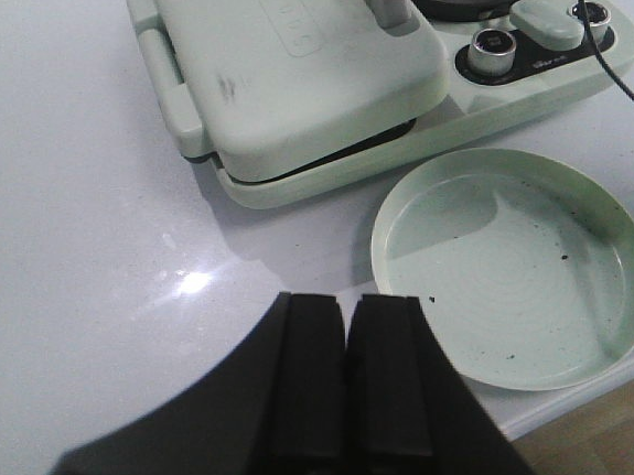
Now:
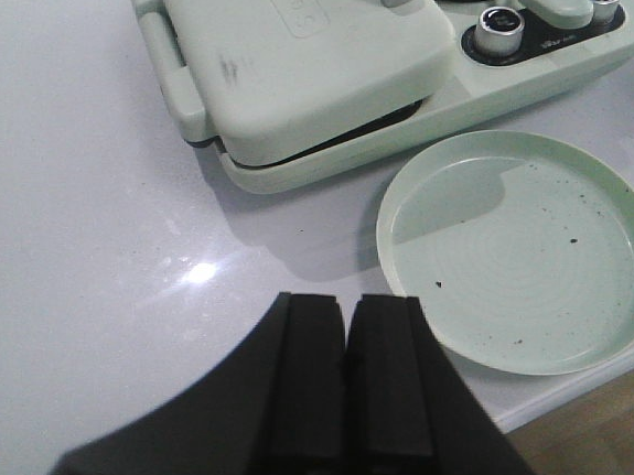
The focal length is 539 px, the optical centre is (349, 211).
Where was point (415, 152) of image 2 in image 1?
[408, 169]
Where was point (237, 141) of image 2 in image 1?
[234, 157]
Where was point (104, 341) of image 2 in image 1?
[99, 354]
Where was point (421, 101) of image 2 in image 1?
[415, 120]
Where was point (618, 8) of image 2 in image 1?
[607, 29]
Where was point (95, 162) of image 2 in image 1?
[92, 176]
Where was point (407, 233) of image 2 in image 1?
[401, 248]
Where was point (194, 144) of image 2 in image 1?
[191, 160]
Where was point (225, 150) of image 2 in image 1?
[222, 166]
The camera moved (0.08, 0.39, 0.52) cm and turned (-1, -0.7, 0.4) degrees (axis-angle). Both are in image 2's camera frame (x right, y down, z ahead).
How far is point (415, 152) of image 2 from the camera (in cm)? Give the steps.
Same point in image 1: (408, 169)
Lens distortion: small
With the camera's turn undone = (408, 169) rotated by (1, 0.7, -0.4) degrees = (414, 159)
Parallax in y = 159 - 152 = 7 px, too small to triangulate
Depth by eye ≈ 42.3 cm
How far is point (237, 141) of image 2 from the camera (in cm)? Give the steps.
Same point in image 1: (234, 157)
Lens distortion: small
With the camera's turn undone = (234, 157) rotated by (1, 0.7, -0.4) degrees = (240, 148)
Parallax in y = 148 - 141 = 7 px, too small to triangulate
Depth by eye ≈ 32.6 cm
